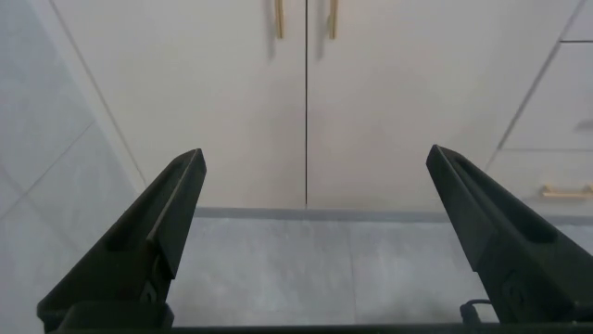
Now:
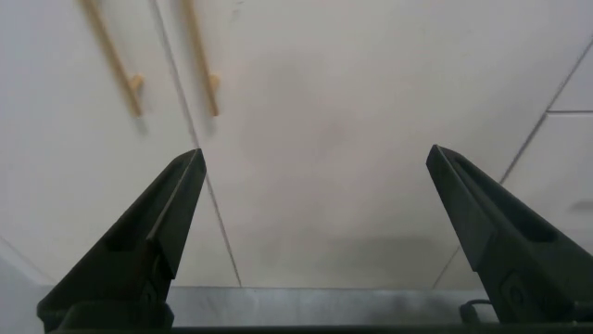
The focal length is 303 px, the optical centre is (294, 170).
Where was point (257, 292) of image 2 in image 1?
[311, 222]
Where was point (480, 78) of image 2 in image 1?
[508, 17]
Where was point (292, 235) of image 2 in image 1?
[358, 152]
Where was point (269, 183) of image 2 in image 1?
[353, 101]
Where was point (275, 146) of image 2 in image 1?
[365, 68]
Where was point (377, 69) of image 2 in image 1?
[442, 9]
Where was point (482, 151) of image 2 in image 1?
[506, 76]
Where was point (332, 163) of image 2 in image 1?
[400, 84]
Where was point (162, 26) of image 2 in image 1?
out of view
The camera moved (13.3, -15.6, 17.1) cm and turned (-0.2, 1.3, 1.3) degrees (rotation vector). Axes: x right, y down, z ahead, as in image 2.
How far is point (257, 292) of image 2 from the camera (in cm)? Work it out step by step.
Match in image 1: (311, 222)
Lens distortion: small
Corrected for the turn = (311, 222) rotated by (0.2, -1.3, -1.3) degrees = (305, 221)
Parallax in y = 221 − 292 = -71 px
Pixels from centre = 221 − 170 = 51 px
Depth = (focal length × move down − pixels from centre × move ahead) ÷ parallax = (303 × (-15.6) − 51 × 17.1) ÷ (-71) = (-4726.8 − 872.1) ÷ (-71) = -5598.9 ÷ (-71) = 78.9 cm
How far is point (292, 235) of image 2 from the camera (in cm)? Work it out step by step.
Match in image 1: (358, 152)
Lens distortion: small
Corrected for the turn = (358, 152) rotated by (0.2, -1.3, -1.3) degrees = (350, 150)
Parallax in y = 150 − 235 = -85 px
Pixels from centre = 150 − 170 = -20 px
Depth = (focal length × move down − pixels from centre × move ahead) ÷ parallax = (303 × (-15.6) − (-20) × 17.1) ÷ (-85) = (-4726.8 − (-342)) ÷ (-85) = -4384.8 ÷ (-85) = 51.6 cm
